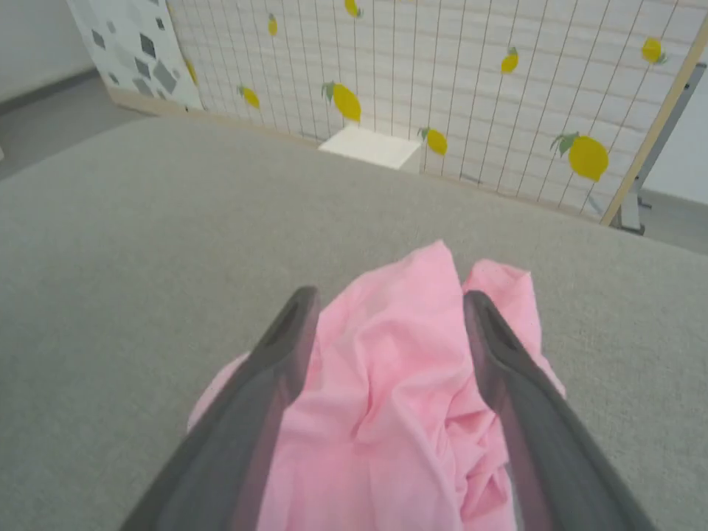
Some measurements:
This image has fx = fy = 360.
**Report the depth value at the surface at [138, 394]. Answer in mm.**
The depth is 234 millimetres.

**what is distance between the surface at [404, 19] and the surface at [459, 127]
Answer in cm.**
They're about 25.3 centimetres apart.

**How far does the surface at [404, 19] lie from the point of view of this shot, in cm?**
It's 74.5 centimetres away.

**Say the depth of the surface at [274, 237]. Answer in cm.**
Looks like 33.0 centimetres.

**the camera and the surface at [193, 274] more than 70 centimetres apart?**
no

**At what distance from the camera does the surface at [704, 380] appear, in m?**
About 0.211 metres from the camera.

